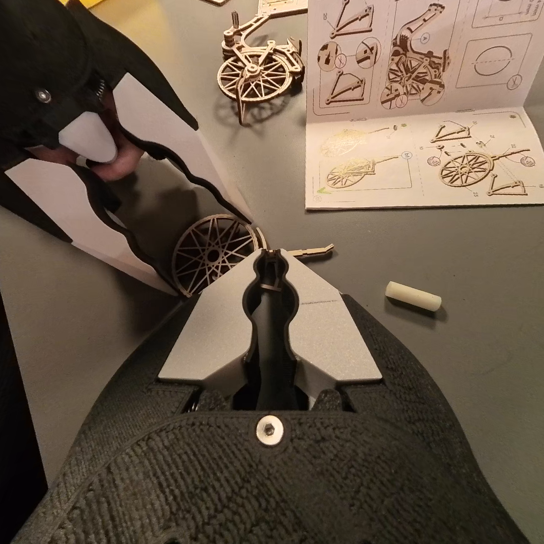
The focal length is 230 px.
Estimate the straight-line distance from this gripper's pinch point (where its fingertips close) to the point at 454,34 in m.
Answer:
0.201

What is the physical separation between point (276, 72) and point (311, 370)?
0.261 meters

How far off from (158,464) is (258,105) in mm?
260

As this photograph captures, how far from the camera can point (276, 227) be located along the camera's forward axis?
0.558ft

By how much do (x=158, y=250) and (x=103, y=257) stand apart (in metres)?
0.045

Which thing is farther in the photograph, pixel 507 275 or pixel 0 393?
pixel 0 393

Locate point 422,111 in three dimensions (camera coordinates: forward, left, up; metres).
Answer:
(0.185, -0.121, 0.130)

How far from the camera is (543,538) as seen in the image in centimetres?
10.0

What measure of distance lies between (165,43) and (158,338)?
0.365 meters

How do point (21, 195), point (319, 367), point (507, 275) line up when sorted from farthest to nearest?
point (507, 275) > point (21, 195) > point (319, 367)

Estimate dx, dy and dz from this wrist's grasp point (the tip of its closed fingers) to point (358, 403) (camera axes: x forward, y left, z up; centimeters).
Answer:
(-9.4, -2.3, -4.7)

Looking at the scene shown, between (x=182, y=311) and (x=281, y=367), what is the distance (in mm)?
76

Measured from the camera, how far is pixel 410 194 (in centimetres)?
16.4

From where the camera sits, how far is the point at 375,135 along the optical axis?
7.30 inches

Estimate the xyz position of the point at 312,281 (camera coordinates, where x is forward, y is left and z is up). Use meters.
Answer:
(0.104, -0.018, -0.004)

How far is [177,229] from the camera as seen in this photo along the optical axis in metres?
0.181

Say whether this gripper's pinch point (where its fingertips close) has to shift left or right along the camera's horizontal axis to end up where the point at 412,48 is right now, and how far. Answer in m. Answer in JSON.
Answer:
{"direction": "right", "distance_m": 0.104}

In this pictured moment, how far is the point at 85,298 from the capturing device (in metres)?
0.171

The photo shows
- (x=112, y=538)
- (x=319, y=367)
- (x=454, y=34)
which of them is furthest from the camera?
(x=454, y=34)

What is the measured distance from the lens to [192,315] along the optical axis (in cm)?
8.6

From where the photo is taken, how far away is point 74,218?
0.406 ft

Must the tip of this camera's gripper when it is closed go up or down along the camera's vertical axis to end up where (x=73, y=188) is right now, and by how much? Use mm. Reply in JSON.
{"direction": "up", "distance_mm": 31}

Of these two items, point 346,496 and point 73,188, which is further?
point 73,188

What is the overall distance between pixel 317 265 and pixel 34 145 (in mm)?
171

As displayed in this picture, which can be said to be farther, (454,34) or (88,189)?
(454,34)

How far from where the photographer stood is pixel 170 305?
0.525ft

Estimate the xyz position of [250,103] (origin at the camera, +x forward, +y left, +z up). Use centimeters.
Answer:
(21.1, 2.0, 15.6)
